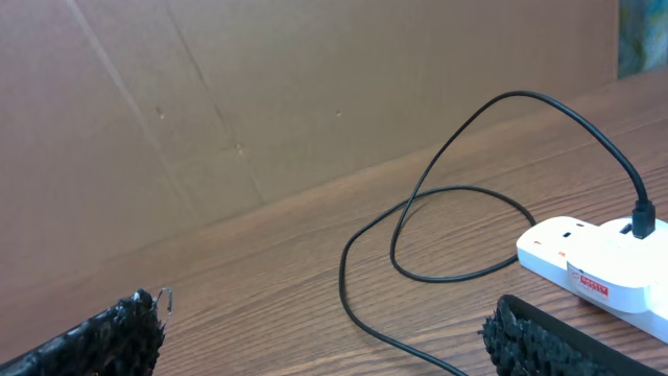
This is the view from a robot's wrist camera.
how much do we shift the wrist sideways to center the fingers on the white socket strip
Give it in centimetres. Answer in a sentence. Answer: That's 18.4 cm to the right.
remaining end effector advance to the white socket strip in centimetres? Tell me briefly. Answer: About 11.4 cm.
